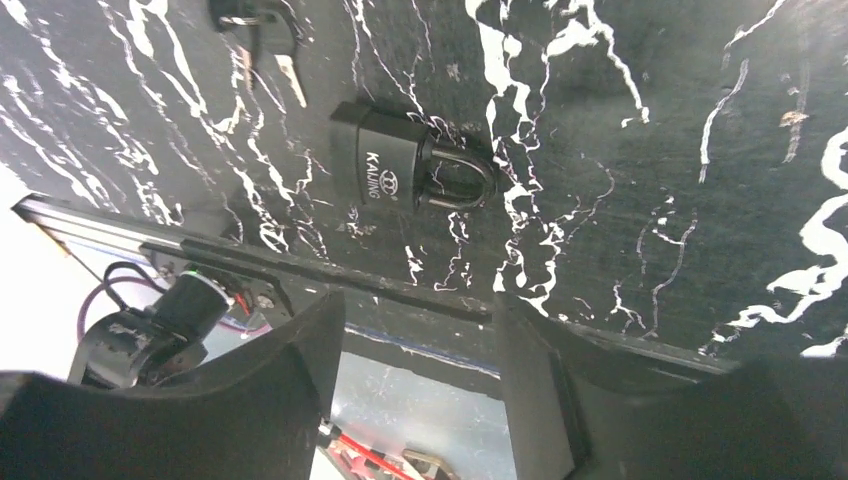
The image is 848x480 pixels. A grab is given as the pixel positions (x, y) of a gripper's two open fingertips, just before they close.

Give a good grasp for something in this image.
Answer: [[396, 214], [403, 86]]

